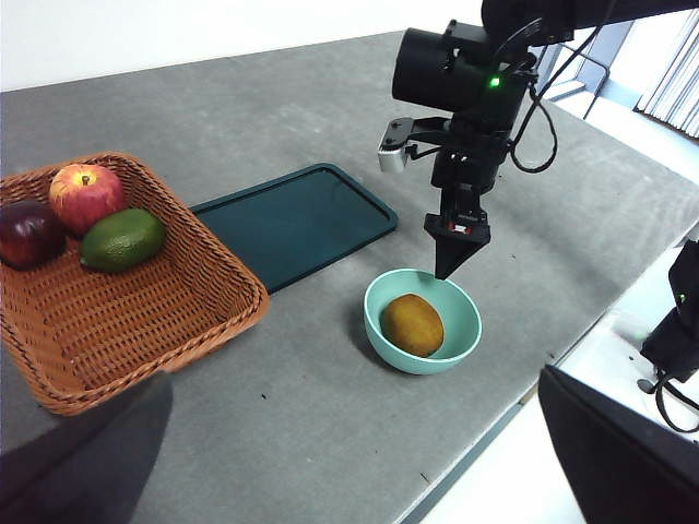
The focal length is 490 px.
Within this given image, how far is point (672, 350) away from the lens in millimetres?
544

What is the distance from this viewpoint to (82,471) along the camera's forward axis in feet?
0.292

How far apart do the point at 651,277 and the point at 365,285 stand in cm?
41.0

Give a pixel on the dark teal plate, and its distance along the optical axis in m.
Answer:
(294, 225), 0.627 m

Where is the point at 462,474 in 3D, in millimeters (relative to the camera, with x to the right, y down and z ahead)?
(92, 186, 438)

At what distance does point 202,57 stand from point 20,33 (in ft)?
0.969

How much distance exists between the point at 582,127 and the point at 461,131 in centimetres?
69.3

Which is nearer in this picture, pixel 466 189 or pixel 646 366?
pixel 466 189

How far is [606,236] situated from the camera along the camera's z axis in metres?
0.745

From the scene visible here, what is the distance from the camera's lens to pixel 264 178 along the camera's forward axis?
2.266 feet

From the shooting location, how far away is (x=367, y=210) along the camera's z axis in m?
0.678

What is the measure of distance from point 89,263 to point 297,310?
20.8cm

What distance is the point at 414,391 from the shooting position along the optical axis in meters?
0.489

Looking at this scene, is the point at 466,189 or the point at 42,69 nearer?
the point at 466,189

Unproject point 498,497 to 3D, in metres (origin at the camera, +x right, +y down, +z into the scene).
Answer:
(0.121, 0.201, 0.428)

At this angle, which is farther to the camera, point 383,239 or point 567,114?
point 567,114

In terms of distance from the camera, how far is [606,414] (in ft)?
0.312

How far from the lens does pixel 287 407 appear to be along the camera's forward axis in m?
0.451
